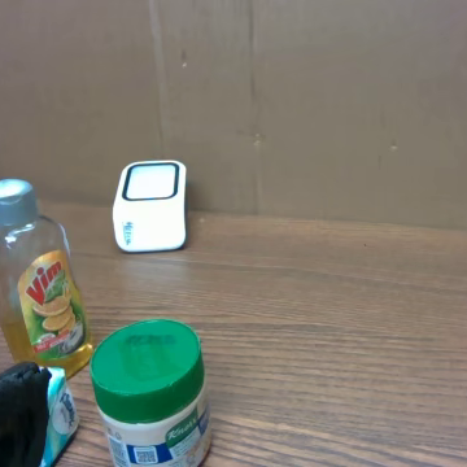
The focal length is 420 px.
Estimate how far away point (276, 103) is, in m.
0.581
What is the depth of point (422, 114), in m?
0.543
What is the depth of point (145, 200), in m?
0.540
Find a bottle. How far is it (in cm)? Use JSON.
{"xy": [35, 296], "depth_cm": 30.9}
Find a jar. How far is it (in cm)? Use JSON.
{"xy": [148, 365], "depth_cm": 24.6}
